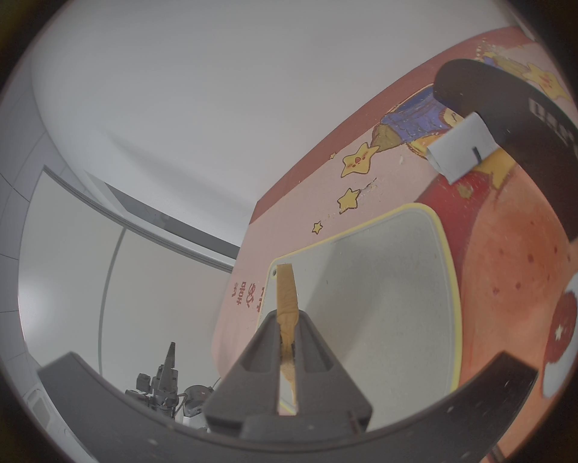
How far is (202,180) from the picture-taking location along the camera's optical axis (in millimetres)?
584

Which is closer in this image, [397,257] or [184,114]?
[397,257]

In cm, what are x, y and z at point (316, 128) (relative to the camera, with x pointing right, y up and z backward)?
(6.6, 23.6, -32.0)

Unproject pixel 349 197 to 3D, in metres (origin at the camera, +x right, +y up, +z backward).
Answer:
(0.076, 0.042, -0.185)

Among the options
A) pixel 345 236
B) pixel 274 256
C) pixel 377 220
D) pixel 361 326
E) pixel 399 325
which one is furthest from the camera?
pixel 274 256

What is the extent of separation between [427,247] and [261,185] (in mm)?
527

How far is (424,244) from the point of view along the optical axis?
0.297 ft

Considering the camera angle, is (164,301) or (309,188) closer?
(309,188)

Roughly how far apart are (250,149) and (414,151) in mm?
405

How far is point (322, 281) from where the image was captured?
0.527 feet

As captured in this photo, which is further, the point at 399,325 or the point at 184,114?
the point at 184,114

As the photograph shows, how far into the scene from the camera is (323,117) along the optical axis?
292mm

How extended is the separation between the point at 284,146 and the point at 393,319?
16.52 inches

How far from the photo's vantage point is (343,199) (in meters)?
0.194

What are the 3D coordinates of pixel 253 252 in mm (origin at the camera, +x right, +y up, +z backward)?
(-87, -55, -386)

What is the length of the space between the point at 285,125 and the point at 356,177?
0.248m

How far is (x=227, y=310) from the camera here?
0.369m

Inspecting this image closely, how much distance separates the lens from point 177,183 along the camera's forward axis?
63.9cm

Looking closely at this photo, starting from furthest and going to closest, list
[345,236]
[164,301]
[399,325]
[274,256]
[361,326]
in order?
[164,301]
[274,256]
[345,236]
[361,326]
[399,325]

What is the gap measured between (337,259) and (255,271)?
0.220 m

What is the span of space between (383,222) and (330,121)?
287mm

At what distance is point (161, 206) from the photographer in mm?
889

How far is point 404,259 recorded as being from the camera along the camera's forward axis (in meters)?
0.100
